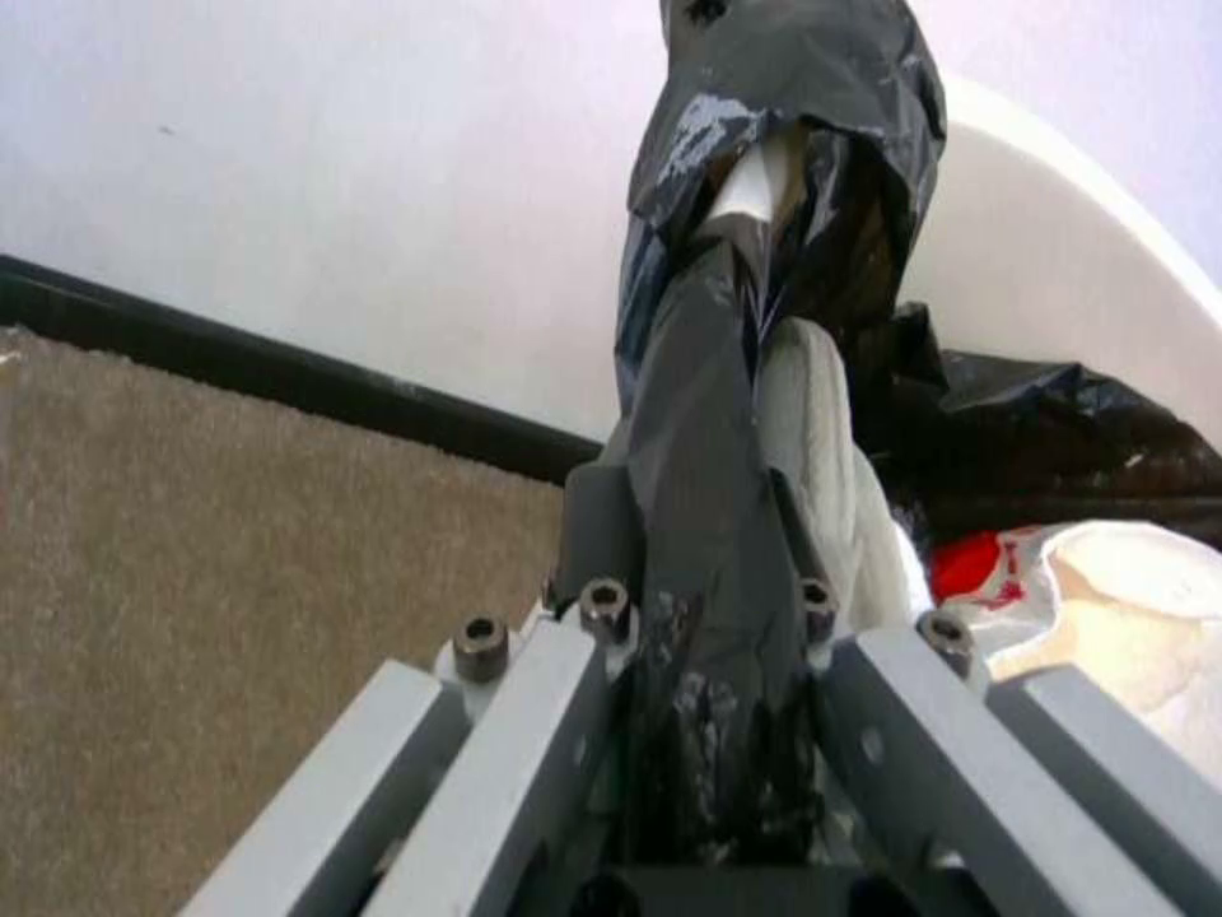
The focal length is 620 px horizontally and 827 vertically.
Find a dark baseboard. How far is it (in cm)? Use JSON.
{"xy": [61, 307], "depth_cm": 37.0}
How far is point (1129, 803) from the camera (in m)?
0.067
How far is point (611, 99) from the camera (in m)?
0.290
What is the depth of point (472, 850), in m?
0.063
